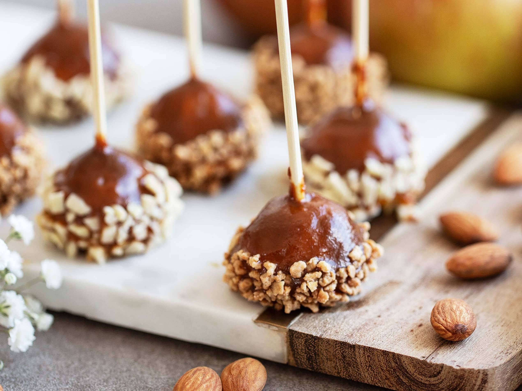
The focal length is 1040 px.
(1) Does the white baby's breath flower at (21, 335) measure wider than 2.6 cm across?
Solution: Nope
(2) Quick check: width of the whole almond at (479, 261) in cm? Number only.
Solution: 1.1
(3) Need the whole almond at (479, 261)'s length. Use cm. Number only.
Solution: 2.1
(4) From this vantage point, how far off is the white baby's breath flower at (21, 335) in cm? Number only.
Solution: 30.8
